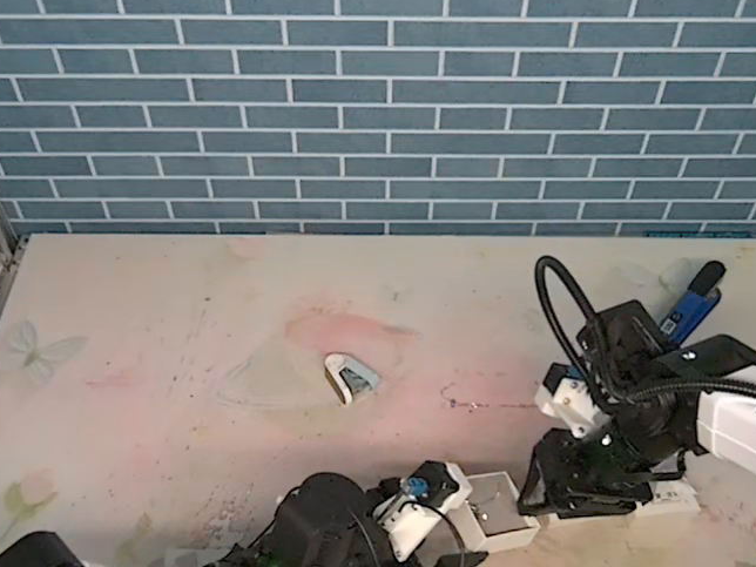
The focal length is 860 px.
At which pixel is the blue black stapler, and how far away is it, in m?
(702, 296), 1.119 m
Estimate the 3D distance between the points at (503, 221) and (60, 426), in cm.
66.4
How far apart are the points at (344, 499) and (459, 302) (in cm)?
51.5
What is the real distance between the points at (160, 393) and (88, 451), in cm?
10.7
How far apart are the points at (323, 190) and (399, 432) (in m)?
0.376
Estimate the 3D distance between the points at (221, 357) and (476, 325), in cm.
34.6
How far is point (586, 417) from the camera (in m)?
0.811
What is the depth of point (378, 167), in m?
1.176
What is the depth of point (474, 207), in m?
1.238
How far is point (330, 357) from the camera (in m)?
1.073
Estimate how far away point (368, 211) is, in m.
1.241
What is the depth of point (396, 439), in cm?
103.5
